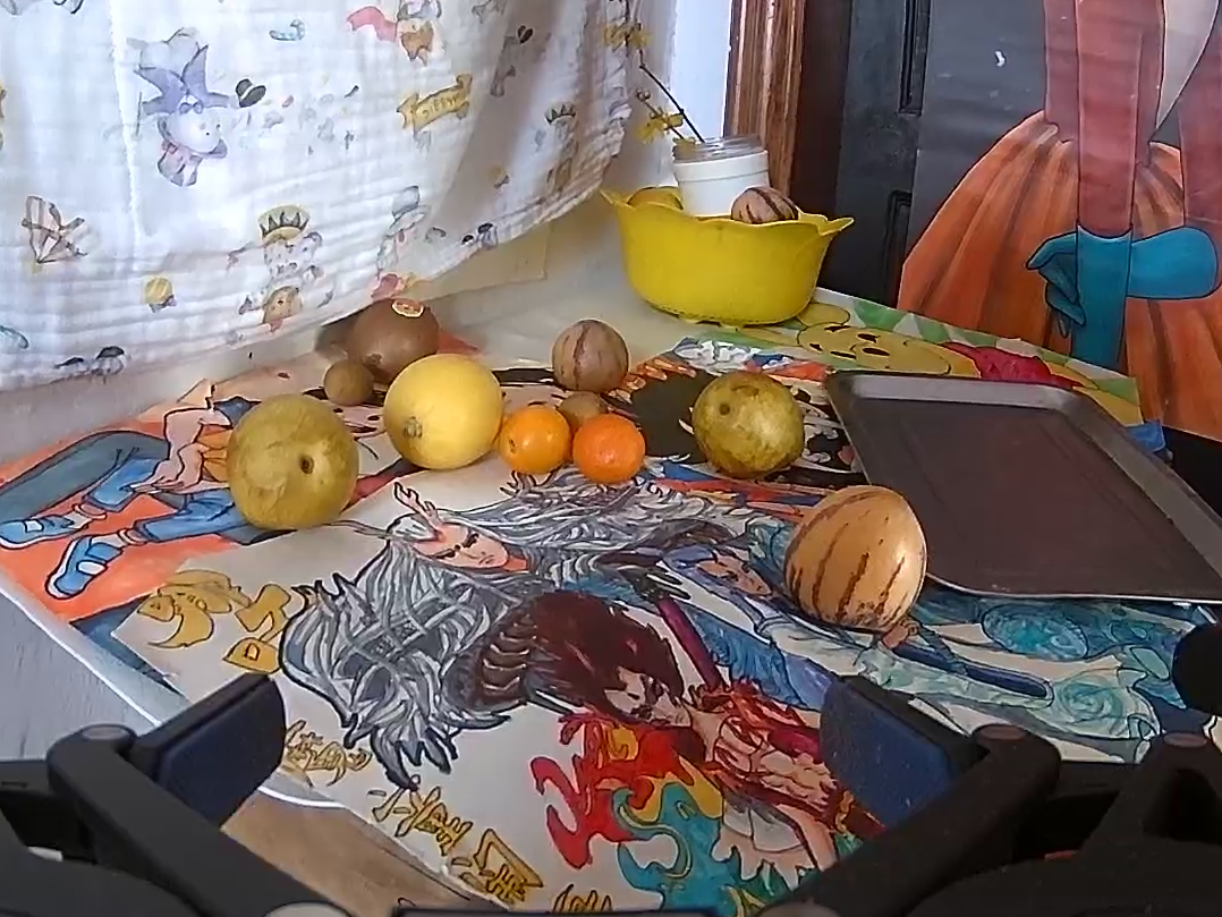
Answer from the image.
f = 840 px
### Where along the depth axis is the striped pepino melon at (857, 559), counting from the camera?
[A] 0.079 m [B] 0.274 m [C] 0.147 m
B

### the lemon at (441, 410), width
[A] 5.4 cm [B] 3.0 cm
A

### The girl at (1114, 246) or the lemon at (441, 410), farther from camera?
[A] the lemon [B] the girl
B

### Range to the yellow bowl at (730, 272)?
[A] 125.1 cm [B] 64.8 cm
B

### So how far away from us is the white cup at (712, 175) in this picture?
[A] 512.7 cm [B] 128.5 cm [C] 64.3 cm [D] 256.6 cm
C

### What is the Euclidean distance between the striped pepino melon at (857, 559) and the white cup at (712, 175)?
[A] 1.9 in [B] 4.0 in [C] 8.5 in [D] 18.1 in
D

